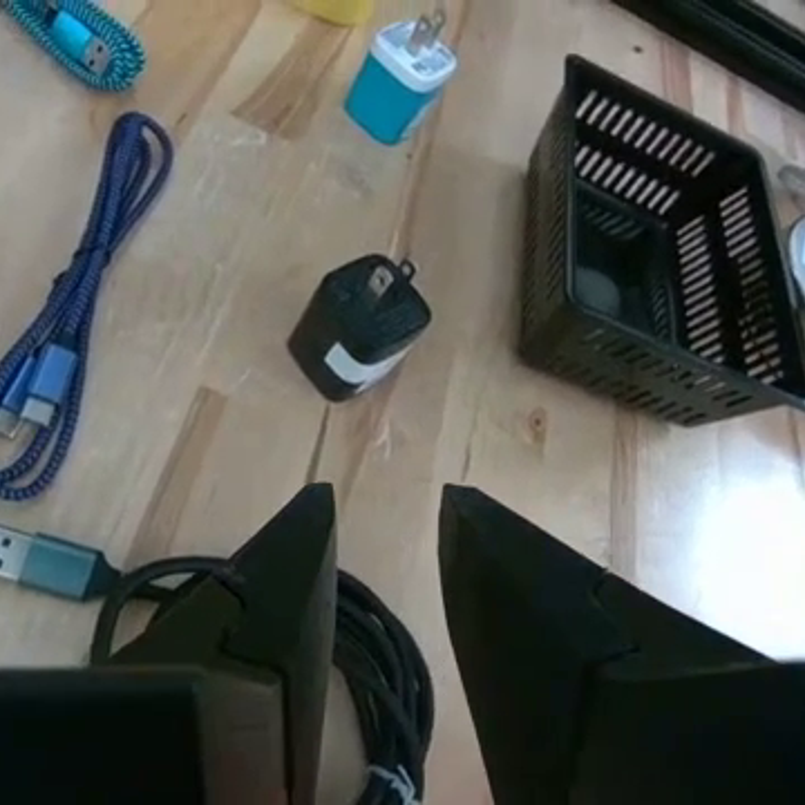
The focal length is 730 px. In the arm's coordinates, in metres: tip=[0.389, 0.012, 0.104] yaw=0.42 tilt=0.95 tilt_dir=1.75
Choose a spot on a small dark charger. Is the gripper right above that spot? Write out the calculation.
Small dark charger: pixel (363, 325)
Where the gripper would land: (234, 672)
Gap right in the image ≈ 0.026 m
Gap up in the image ≈ 0.100 m
Image right, in the arm's axes = (cos(yaw), sin(yaw)) = (cos(0.42), sin(0.42)) = (0.913, 0.408)
Image up, in the arm's axes = (-sin(yaw), cos(yaw)) = (-0.408, 0.913)
Move = gap right * image right + gap up * image up = 0.026 * (0.913, 0.408) + 0.100 * (-0.408, 0.913) = (-0.017, 0.102) m
Goal = tip + move = (0.389, 0.012) + (-0.017, 0.102) = (0.372, 0.114) m
Length of the move = sqrt((-0.017)^2 + 0.102^2) = 0.103 m
Lined up (within 0.02 m)? 0.103 >= 0.02, so no
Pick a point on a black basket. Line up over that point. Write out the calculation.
Black basket: pixel (660, 311)
Where the gripper would land: (234, 672)
Gap right in the image ≈ 0.198 m
Gap up in the image ≈ 0.181 m
Image right, in the arm's axes = (cos(yaw), sin(yaw)) = (cos(0.42), sin(0.42)) = (0.913, 0.408)
Image up, in the arm's axes = (-sin(yaw), cos(yaw)) = (-0.408, 0.913)
Move = gap right * image right + gap up * image up = 0.198 * (0.913, 0.408) + 0.181 * (-0.408, 0.913) = (0.107, 0.246) m
Goal = tip + move = (0.389, 0.012) + (0.107, 0.246) = (0.496, 0.258) m
Length of the move = sqrt(0.107^2 + 0.246^2) = 0.268 m
Lined up already (within 0.02 m)? 0.268 >= 0.02, so no
